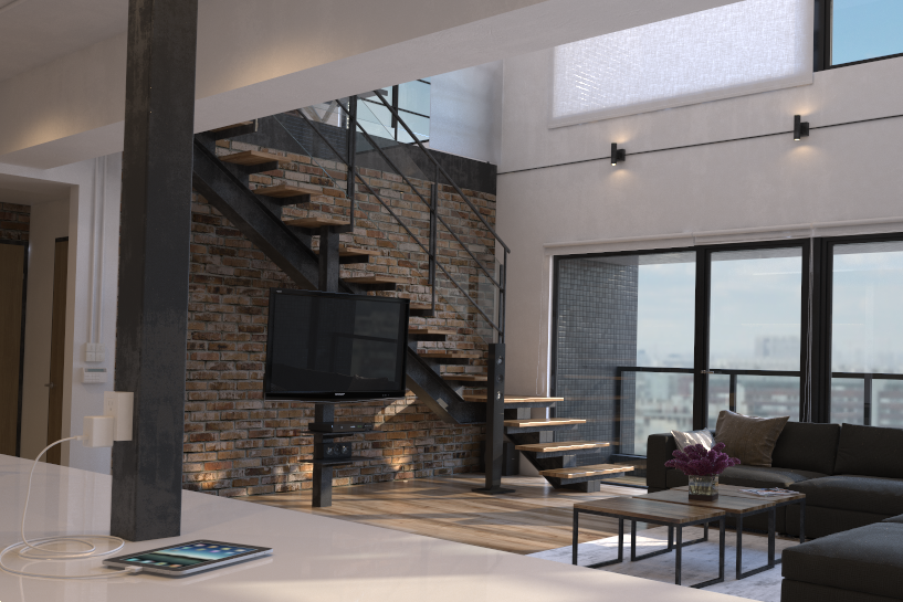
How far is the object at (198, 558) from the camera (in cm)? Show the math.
Edge pixels: (104, 564), (272, 550)
Actual size ≈ 30.5 cm
Size in pixels = √((272 - 104)² + (564 - 550)²) = 169 px
Focal length ≈ 980 px
Depth = focal length × actual size / size in pixels = 980 × 30.5 / 169 = 176.9 cm
